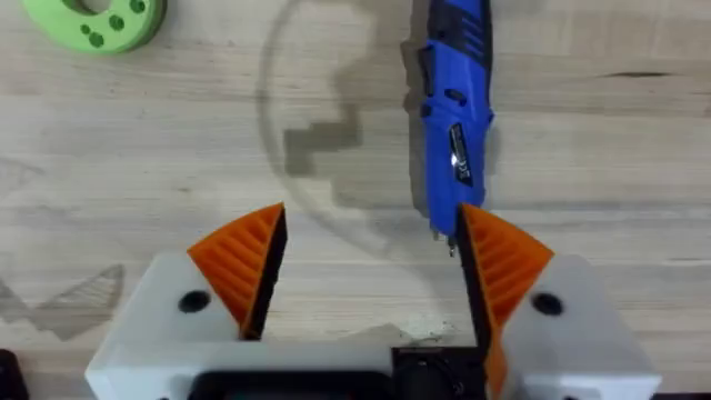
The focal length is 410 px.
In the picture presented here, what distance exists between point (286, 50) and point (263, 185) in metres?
0.11

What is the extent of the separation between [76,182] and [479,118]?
32.7 cm

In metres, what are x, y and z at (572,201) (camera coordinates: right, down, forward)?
(0.192, 0.007, 0.368)

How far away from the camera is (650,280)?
40.5 centimetres

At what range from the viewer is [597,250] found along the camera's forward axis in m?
0.39

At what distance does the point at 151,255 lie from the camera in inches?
14.31

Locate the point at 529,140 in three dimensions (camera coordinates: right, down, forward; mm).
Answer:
(143, -45, 345)

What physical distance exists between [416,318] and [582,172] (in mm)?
206

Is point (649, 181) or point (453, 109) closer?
point (453, 109)

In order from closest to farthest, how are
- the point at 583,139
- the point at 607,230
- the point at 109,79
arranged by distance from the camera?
the point at 109,79 < the point at 583,139 < the point at 607,230

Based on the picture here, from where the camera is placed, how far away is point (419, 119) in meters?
0.33

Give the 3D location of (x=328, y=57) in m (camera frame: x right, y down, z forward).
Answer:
(-0.025, -0.105, 0.312)

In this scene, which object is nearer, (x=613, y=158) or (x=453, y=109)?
(x=453, y=109)

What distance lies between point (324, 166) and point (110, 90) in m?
0.17

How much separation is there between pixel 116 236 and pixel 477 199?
308mm

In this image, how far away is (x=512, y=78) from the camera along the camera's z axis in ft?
1.07

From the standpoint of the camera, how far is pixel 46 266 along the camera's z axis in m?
0.36

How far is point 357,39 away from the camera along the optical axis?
308mm

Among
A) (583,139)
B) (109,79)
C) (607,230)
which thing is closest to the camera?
(109,79)

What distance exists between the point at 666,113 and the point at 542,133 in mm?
106

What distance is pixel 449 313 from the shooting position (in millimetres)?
406

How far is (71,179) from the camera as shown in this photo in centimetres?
33.4

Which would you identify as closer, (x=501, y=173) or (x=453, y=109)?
(x=453, y=109)
